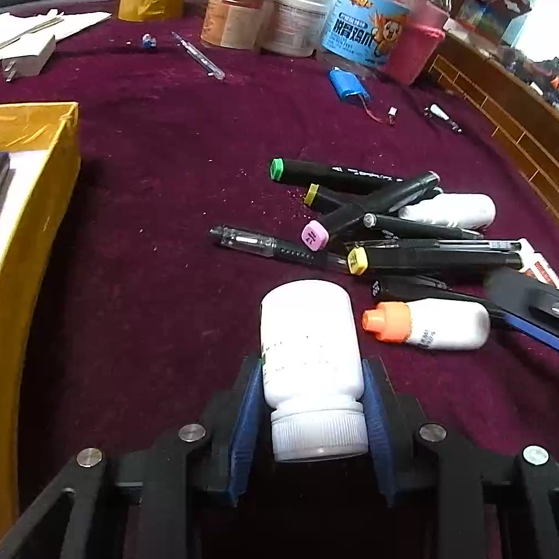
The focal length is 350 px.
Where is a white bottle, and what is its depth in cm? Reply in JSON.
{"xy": [307, 330], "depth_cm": 10.6}
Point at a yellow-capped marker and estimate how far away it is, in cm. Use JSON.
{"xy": [358, 264], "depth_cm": 17.9}
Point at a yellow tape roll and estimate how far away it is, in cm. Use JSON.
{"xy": [141, 2], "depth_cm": 34.5}
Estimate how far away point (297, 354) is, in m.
0.101
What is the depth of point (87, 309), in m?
0.132
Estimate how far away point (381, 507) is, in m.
0.124
